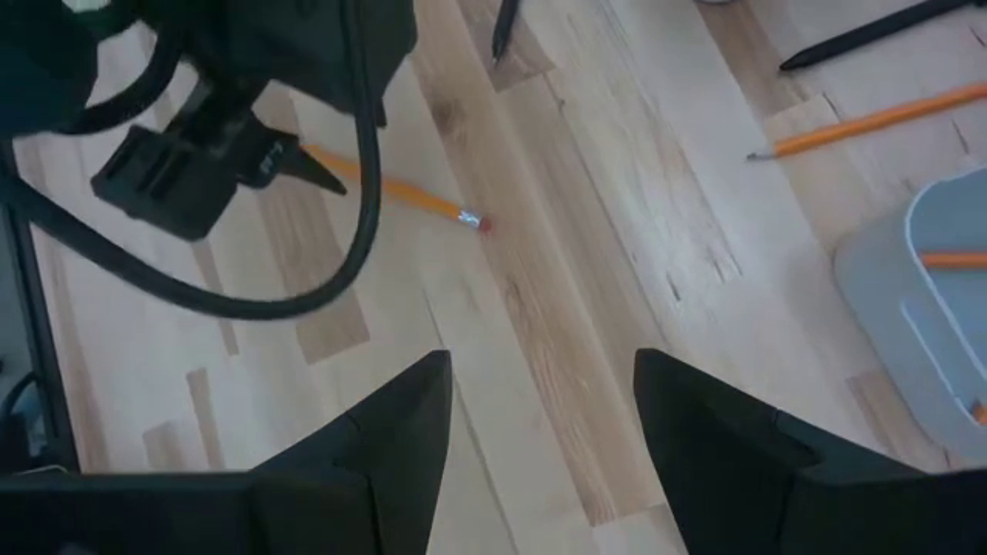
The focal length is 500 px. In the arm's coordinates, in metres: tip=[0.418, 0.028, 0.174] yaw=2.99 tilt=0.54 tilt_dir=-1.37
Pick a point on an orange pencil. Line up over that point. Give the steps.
Orange pencil: pixel (936, 261)
Going straight down, the gripper lands at: (578, 357)
Gap right in the image: about 0.183 m
Gap up in the image: about 0.048 m
Image right, in the arm's axes = (cos(yaw), sin(yaw)) = (cos(2.99), sin(2.99)) = (-0.989, 0.151)
Image up, in the arm's axes = (-sin(yaw), cos(yaw)) = (-0.151, -0.989)
Move = gap right * image right + gap up * image up = 0.183 * (-0.989, 0.151) + 0.048 * (-0.151, -0.989) = (-0.188, -0.020) m
Goal = tip + move = (0.418, 0.028) + (-0.188, -0.020) = (0.230, 0.008) m
Length of the move = sqrt((-0.188)^2 + (-0.020)^2) = 0.189 m
Lined up before the move (within 0.02 m)? 0.189 >= 0.02, so no
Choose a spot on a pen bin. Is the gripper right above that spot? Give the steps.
Pen bin: pixel (919, 307)
Going straight down, the gripper lands at: (578, 357)
Gap right in the image: about 0.141 m
Gap up in the image: about 0.020 m
Image right, in the arm's axes = (cos(yaw), sin(yaw)) = (cos(2.99), sin(2.99)) = (-0.989, 0.151)
Image up, in the arm's axes = (-sin(yaw), cos(yaw)) = (-0.151, -0.989)
Move = gap right * image right + gap up * image up = 0.141 * (-0.989, 0.151) + 0.020 * (-0.151, -0.989) = (-0.142, 0.002) m
Goal = tip + move = (0.418, 0.028) + (-0.142, 0.002) = (0.276, 0.030) m
Length of the move = sqrt((-0.142)^2 + 0.002^2) = 0.142 m
Lined up (within 0.02 m)? 0.142 >= 0.02, so no
